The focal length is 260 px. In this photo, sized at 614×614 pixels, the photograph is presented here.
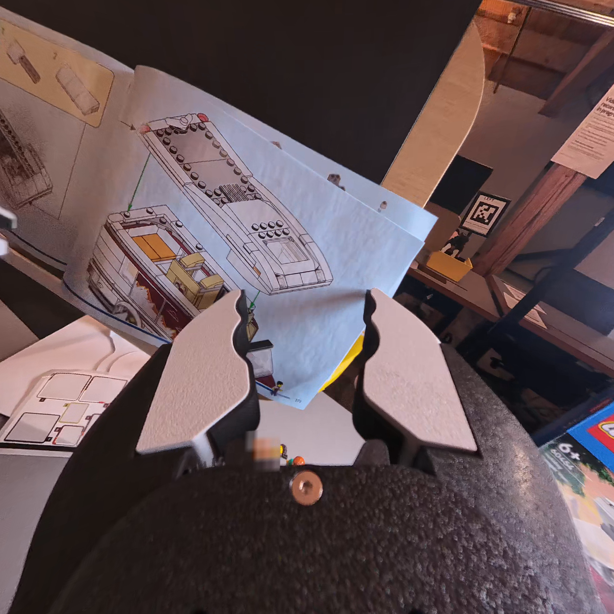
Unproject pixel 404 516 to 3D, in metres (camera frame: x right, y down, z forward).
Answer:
(0.017, 0.037, 0.046)

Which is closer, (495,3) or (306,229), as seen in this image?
(306,229)

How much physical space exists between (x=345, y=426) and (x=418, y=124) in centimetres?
34.5

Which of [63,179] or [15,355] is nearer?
[63,179]

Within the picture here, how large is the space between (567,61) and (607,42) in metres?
1.616

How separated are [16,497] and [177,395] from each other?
0.825 ft

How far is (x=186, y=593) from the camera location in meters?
0.038

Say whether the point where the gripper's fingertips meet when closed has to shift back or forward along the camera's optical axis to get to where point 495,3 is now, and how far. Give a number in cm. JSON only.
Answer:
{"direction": "forward", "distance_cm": 341.4}

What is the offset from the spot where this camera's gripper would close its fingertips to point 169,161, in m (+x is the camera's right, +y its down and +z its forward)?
(-0.068, -0.064, -0.015)

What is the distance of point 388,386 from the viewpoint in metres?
0.075

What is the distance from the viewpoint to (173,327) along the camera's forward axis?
0.472ft

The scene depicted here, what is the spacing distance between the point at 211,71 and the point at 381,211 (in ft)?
0.385

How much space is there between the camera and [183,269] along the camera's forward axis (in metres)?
0.138

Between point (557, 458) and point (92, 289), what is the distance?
38.8 centimetres

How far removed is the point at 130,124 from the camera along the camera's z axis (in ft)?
0.427

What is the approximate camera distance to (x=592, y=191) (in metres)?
3.500

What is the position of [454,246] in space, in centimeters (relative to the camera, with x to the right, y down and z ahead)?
(123.8, -50.6, 216.1)

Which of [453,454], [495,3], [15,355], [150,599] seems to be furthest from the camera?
[495,3]

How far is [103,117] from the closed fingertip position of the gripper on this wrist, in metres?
0.154

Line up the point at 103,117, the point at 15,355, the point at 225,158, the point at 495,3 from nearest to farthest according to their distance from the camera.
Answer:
the point at 225,158
the point at 103,117
the point at 15,355
the point at 495,3

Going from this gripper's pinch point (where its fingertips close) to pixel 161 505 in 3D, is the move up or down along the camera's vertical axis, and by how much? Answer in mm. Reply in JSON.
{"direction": "down", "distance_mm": 45}

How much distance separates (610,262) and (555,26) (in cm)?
367.9

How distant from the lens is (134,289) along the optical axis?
0.139 m

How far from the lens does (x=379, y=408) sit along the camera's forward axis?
68mm

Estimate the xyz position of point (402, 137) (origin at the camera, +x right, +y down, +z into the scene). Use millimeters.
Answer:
(47, -84, 127)

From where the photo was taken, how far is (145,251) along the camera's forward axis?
136 millimetres

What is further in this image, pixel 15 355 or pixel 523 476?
pixel 15 355
